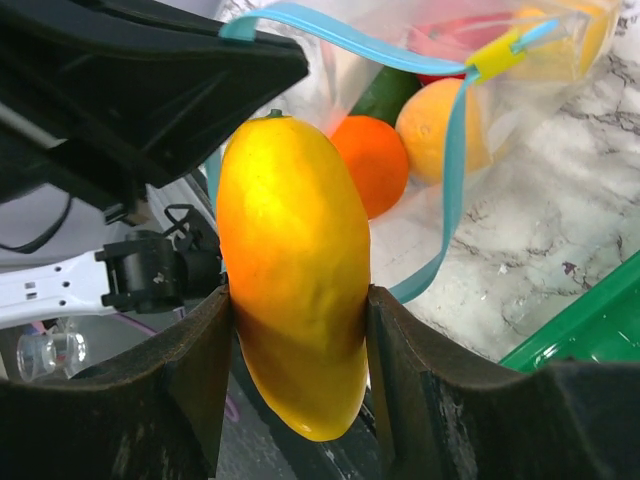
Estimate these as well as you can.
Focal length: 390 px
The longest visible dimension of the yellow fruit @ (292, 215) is 4 inches.
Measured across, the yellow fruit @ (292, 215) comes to 2 inches.
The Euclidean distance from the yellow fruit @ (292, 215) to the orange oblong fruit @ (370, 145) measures 7 inches.
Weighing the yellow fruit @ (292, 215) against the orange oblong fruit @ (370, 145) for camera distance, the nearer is the yellow fruit.
